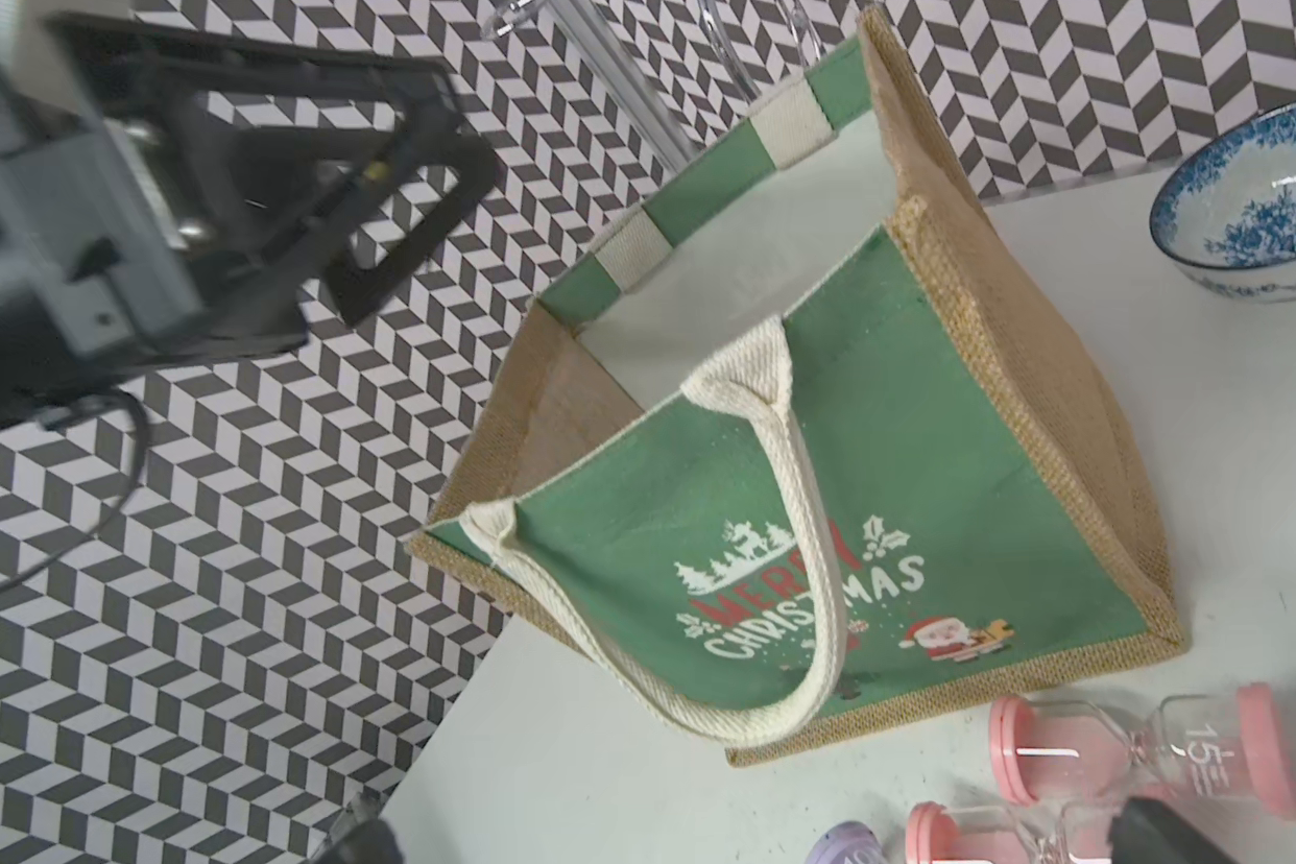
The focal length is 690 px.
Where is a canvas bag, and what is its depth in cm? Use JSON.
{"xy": [797, 387], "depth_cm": 22.5}
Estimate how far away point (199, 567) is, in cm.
61.0
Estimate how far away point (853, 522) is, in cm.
26.8
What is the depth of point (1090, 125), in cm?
54.5
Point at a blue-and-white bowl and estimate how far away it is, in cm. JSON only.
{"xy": [1284, 209], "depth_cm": 40.7}
